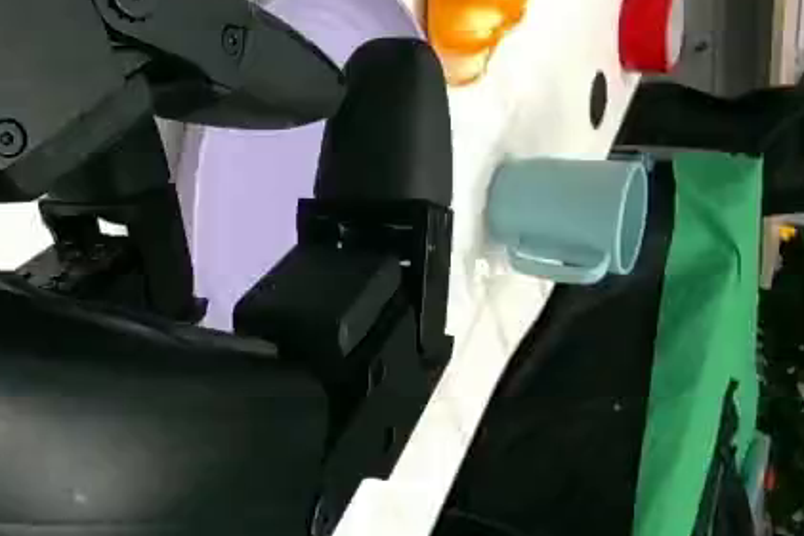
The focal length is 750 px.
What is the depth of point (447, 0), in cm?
41.4
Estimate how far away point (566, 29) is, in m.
0.641
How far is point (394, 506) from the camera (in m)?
0.482
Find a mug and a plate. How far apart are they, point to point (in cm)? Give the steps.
Mug: at (570, 216), depth ≈ 49.8 cm
Plate: at (300, 147), depth ≈ 33.5 cm
Offset across the image ≈ 17.4 cm
Depth offset = 49.8 - 33.5 = 16.3 cm
Total distance = √(offset across the image² + depth offset²) = √(17.4² + 16.3²) = 23.8 cm
